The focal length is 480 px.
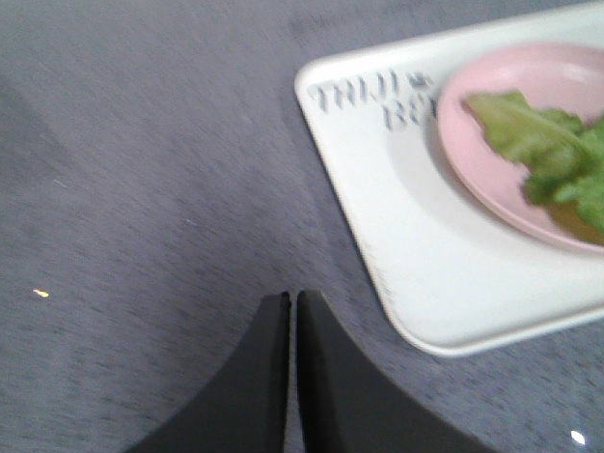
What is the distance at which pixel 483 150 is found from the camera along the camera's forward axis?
36.2 cm

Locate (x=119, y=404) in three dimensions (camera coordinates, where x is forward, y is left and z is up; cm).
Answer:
(27.2, 10.3, -10.0)

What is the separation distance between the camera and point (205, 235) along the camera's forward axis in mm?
333

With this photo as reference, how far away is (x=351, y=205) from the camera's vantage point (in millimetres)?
343

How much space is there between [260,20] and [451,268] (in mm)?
322

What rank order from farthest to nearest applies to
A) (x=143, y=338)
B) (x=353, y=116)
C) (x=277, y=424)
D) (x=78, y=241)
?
(x=353, y=116) → (x=78, y=241) → (x=143, y=338) → (x=277, y=424)

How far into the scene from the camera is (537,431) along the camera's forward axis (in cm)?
25.9

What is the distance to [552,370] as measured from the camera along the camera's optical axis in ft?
0.910

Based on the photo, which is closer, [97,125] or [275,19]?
[97,125]

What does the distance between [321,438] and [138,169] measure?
332 millimetres

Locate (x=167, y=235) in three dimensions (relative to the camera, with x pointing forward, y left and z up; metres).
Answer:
(0.334, 0.095, -0.006)

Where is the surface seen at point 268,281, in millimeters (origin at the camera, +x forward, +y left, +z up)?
(312, 22, -36)

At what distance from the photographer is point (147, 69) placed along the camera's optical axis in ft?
1.445

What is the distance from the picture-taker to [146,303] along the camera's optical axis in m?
0.306

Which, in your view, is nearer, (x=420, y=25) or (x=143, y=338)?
(x=143, y=338)

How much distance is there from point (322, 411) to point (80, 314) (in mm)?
272

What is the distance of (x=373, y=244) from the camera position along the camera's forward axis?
32.5 centimetres

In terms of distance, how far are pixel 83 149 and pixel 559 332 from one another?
36.6 cm

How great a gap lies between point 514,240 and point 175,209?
0.236 m

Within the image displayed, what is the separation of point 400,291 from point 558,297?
9.4 cm

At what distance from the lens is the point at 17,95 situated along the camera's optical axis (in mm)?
426

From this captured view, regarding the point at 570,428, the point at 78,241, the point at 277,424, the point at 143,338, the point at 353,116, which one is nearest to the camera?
the point at 277,424

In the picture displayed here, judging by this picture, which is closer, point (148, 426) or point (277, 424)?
point (277, 424)
